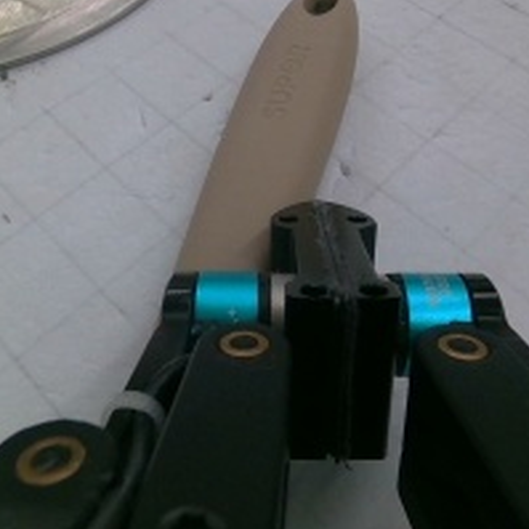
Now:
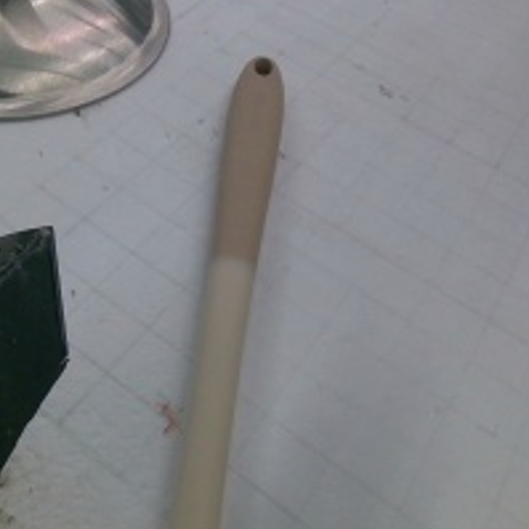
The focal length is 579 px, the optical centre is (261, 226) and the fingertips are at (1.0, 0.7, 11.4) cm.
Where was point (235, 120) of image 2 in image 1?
[249, 95]
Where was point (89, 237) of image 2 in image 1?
out of view
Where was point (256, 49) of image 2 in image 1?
out of view
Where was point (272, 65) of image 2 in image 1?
out of view
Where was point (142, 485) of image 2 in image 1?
out of view
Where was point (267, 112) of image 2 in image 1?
[311, 82]
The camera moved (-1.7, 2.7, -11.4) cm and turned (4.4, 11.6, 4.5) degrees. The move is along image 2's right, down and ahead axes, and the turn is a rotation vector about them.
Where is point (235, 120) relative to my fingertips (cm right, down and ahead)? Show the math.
Match in image 1: (249, 95)
Lens distortion: small
Corrected for the turn = (249, 95) rotated by (-4.4, -11.6, -4.5) degrees = (122, 144)
Disparity in x = 122 − 235 = -113 px
Pixels from centre = 122 − 261 = -139 px
Depth = (focal length × move right − pixels from centre × move ahead) ÷ disparity = (579 × (-1.7) − (-139) × (-11.4)) ÷ (-113) = (-984.3 − 1584.6) ÷ (-113) = -2568.9 ÷ (-113) = 22.7 cm
Right of the camera = (x − centre x) × depth ÷ focal length = (235 − 261) × 22.7 ÷ 579 = -1.0 cm
Down from the camera = (y − centre y) × depth ÷ focal length = (120 − 226) × 22.7 ÷ 579 = -4.2 cm
Offset = (right, down, depth) − fingertips = (-1.0, -4.2, 22.7) − (1.0, 0.7, 11.4) = (-2.0, -4.9, 11.3) cm
Between the fingers? no
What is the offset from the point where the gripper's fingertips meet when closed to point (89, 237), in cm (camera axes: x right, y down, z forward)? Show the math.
Match in image 1: out of view, so can't triangulate
Depth ≈ 20.8 cm
Right of the camera = (x − centre x) × depth ÷ focal length = (89 − 261) × 20.8 ÷ 579 = -6.2 cm
Down from the camera = (y − centre y) × depth ÷ focal length = (237 − 226) × 20.8 ÷ 579 = 0.4 cm
Offset = (right, down, depth) − fingertips = (-6.2, 0.4, 20.8) − (1.0, 0.7, 11.4) = (-7.2, -0.3, 9.4) cm
Between the fingers? no
